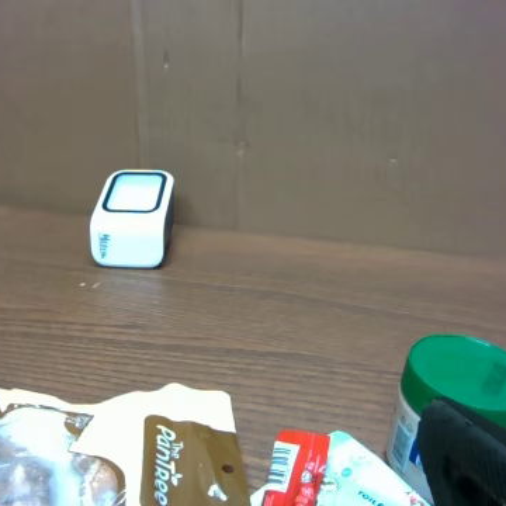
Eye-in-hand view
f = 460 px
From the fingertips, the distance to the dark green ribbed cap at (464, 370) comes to 220 millimeters.
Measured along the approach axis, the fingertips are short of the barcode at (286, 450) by 127 millimeters.
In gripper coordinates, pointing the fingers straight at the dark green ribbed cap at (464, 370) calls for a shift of 147 millimeters right and 96 millimeters down.
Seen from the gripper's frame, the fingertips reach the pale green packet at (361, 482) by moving 88 millimeters right, 150 millimeters down and 104 millimeters forward.
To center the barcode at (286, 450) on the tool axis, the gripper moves 49 millimeters right and 151 millimeters down.
